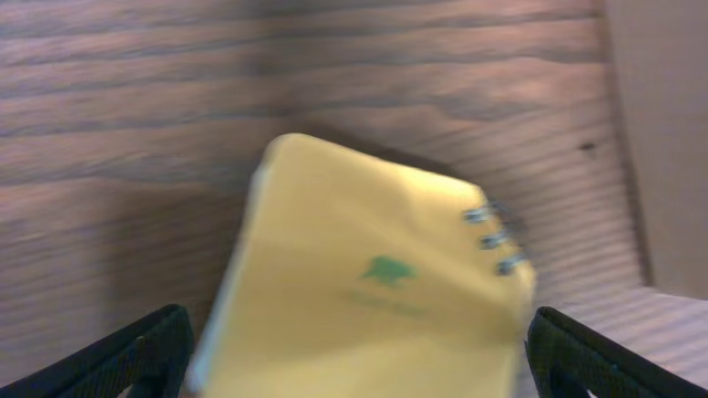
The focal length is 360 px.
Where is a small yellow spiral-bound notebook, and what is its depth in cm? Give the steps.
Position in the image: (372, 307)
Opposite edges: (233, 260), (519, 342)
Apparent size = √((519 - 233)² + (342 - 260)²) = 298 px
True size ≈ 9.0 cm
Distance = focal length · true size / apparent size = 360 · 9.0 / 298 = 10.9 cm
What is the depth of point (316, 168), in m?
0.112
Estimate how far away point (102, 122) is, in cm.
11.4
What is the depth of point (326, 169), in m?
0.112
